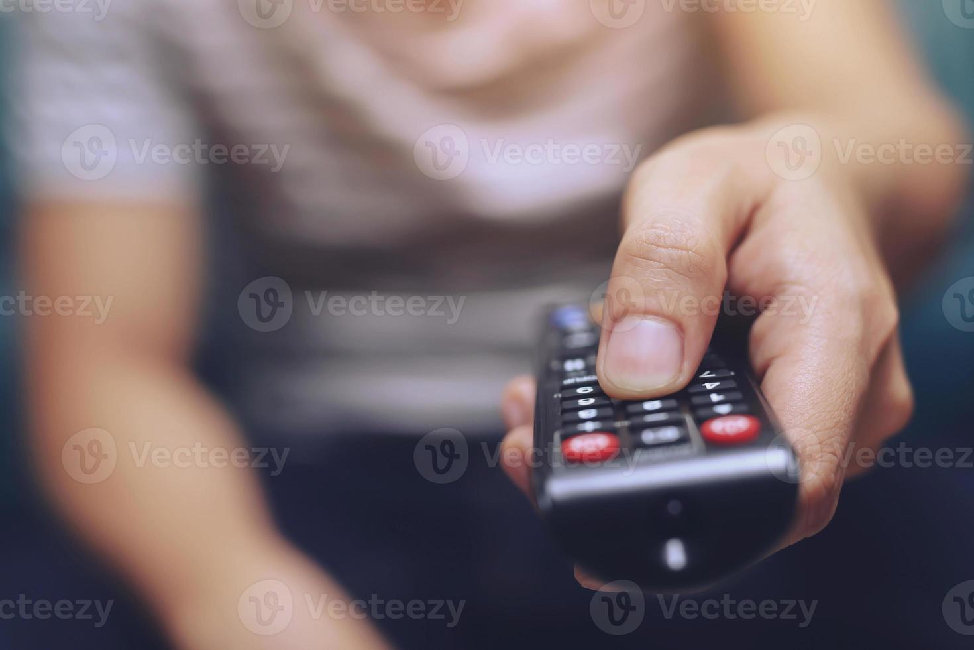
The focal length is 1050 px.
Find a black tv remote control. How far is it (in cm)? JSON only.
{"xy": [658, 465], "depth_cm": 19.7}
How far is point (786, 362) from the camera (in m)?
0.23
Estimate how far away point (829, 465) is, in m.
0.22
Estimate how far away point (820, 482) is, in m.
0.22
